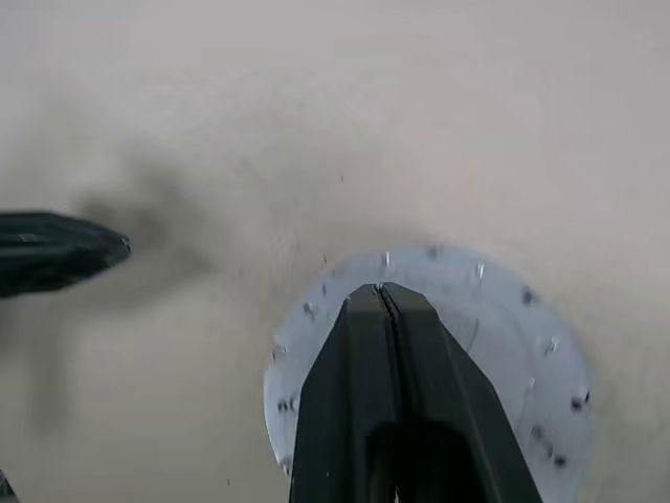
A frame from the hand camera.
Can you tell how far the spot at <215, 275> is from the camera? Reply in plain English. -> From the viewpoint of this photo, the spot at <215, 275> is 194 mm away.
Which one's further back, the spot at <64, 268> or the spot at <219, 244>? Reply in plain English. -> When the spot at <64, 268> and the spot at <219, 244> are compared by camera distance, the farther is the spot at <219, 244>.
Which object has the greater depth, the spot at <433, 321> or the spot at <208, 204>? Reply in plain English. -> Measured from the camera, the farther of the spot at <433, 321> and the spot at <208, 204> is the spot at <208, 204>.
